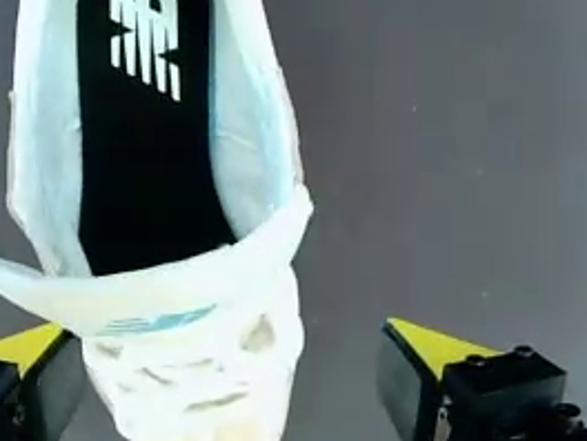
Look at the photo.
Question: Straight-line distance, the spot at pixel (x=223, y=87) to the spot at pixel (x=499, y=312)?
A: 22.2 cm
B: 5.4 cm
C: 10.9 cm
Answer: A

Question: Can you tell how far the spot at pixel (x=508, y=312) is from the camera?
A: 14.9 cm
B: 28.3 cm
Answer: B

Question: how far between the spot at pixel (x=508, y=312) and the spot at pixel (x=525, y=56)
A: 16.0 cm
B: 7.7 cm
C: 69.8 cm
D: 33.4 cm
Answer: A

Question: What is the depth value of the spot at pixel (x=223, y=87)?
A: 51.6 cm
B: 18.3 cm
C: 30.8 cm
D: 10.9 cm
Answer: B

Question: Report the point-to-point distance between the spot at pixel (x=583, y=74) and the spot at pixel (x=428, y=286).
A: 36.3 cm
B: 52.3 cm
C: 17.4 cm
D: 25.1 cm
Answer: C

Question: What's the depth of the spot at pixel (x=428, y=286) in this frame?
A: 7.1 cm
B: 26.7 cm
C: 13.8 cm
Answer: B

